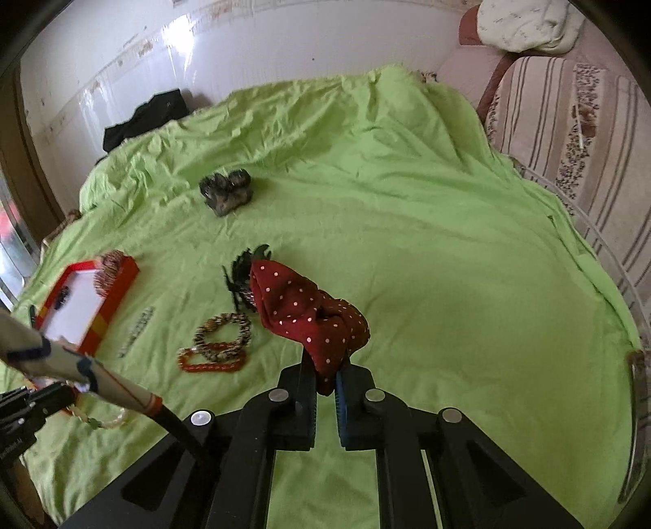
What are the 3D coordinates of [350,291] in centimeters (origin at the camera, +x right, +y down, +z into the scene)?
(2.8, 1.1, 24.2)

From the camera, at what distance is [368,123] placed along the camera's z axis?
1.237ft

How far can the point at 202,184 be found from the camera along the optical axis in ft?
1.233

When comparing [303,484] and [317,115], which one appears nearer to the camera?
[303,484]

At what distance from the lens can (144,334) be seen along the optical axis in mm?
235

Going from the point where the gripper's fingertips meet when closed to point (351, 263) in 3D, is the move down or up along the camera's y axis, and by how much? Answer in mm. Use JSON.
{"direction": "up", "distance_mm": 55}

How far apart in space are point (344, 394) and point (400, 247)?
0.222 metres

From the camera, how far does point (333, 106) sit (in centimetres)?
40.4

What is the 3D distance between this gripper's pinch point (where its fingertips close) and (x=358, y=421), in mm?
61

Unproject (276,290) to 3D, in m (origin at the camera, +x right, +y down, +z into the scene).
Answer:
(-0.020, 0.005, 0.113)

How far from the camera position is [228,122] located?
0.416 m

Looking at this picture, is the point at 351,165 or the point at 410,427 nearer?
the point at 410,427

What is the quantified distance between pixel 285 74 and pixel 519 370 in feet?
2.807

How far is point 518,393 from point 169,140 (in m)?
0.734

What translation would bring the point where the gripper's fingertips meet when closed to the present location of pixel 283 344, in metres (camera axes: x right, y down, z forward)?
(-0.035, 0.020, 0.086)

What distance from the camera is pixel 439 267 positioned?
242 mm

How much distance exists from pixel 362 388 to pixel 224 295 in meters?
0.220

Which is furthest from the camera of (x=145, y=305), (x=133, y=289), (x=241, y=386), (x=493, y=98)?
(x=493, y=98)

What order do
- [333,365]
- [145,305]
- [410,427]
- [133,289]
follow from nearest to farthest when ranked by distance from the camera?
1. [410,427]
2. [333,365]
3. [145,305]
4. [133,289]

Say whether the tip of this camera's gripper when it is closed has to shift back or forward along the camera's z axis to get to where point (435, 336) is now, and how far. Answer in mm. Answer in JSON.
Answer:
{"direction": "forward", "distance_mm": 63}

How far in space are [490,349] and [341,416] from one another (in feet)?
0.556

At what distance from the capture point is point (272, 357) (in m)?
0.207

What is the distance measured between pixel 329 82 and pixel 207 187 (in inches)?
13.66

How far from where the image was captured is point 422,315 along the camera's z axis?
20.8 centimetres

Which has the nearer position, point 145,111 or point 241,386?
point 241,386

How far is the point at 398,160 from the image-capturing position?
343mm

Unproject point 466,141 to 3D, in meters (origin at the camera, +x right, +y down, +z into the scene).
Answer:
(0.276, -0.266, 0.364)
